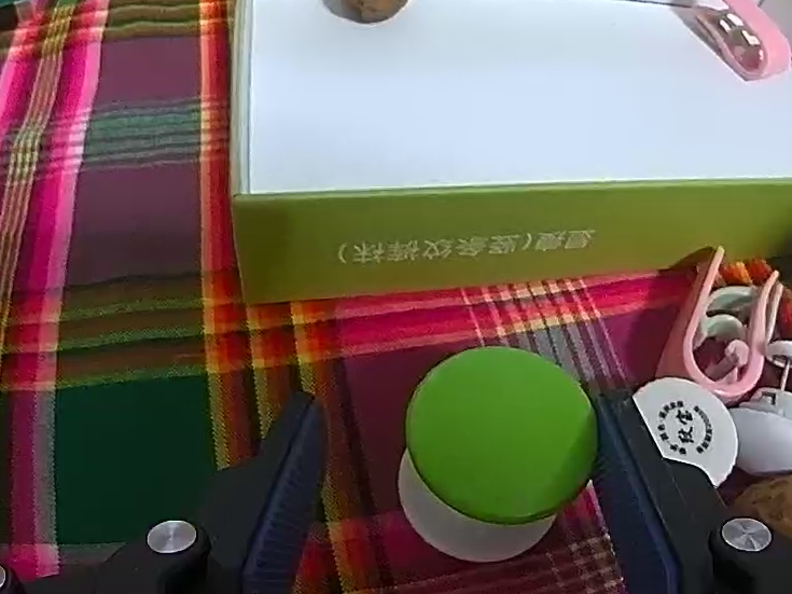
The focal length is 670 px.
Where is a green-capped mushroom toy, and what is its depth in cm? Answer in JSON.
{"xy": [500, 460], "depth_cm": 10.5}
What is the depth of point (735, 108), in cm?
23.5
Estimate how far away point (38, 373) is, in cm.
12.7
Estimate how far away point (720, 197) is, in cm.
15.3
